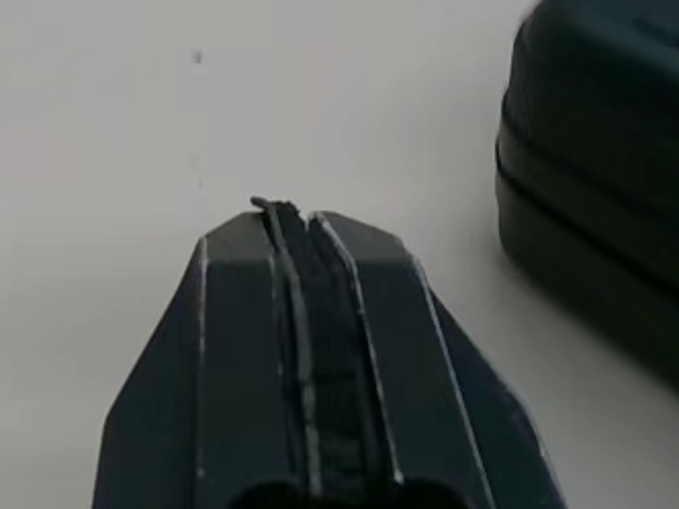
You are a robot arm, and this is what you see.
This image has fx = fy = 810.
From the camera's viewpoint, is the spot at [604, 311] closer in than the spot at [416, 395]? Format: JSON
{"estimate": false}
So how far away from us is the spot at [657, 354] in this picture? (Unit: millimetres) A rough figure will do. Format: JSON
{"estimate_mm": 109}
please estimate depth for the spot at [309, 381]
(Unit: millimetres) A rough figure will do. Format: JSON
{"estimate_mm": 63}
